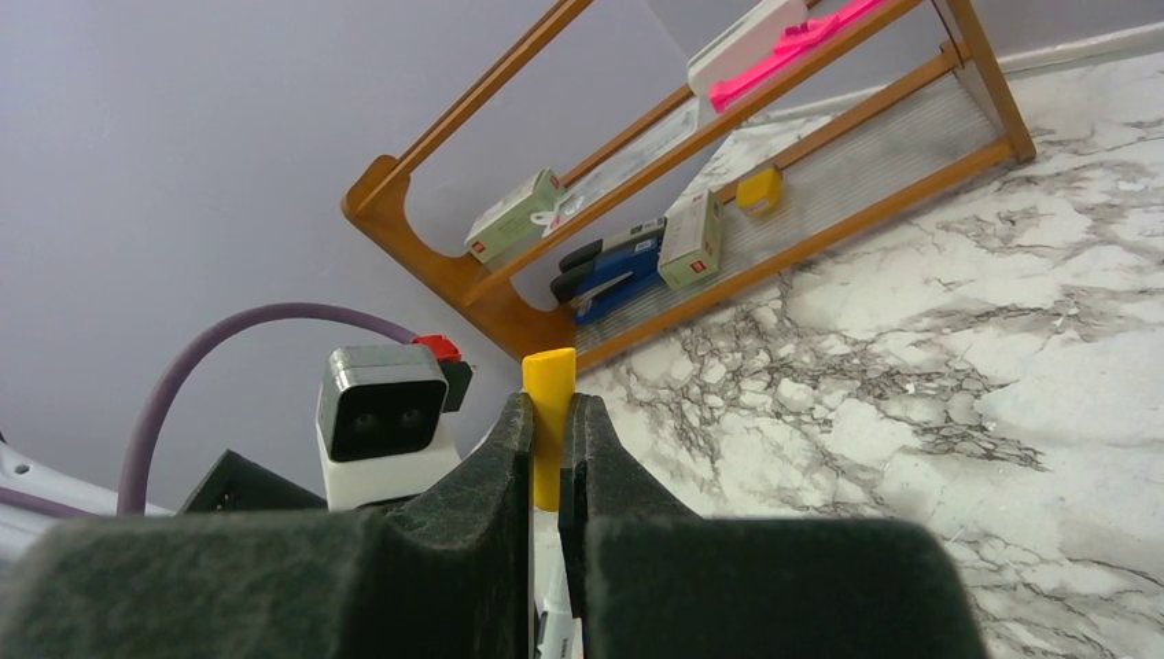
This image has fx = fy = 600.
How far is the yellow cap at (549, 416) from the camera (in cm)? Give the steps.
True size: about 3.6 cm
Edge pixels: (549, 350), (549, 511)
Apparent size = 511 - 350 = 161 px
Depth = focal length * true size / apparent size = 600 * 3.6 / 161 = 13.4 cm
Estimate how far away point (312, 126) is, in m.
0.651
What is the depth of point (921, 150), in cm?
51.4
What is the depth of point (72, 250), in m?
0.579
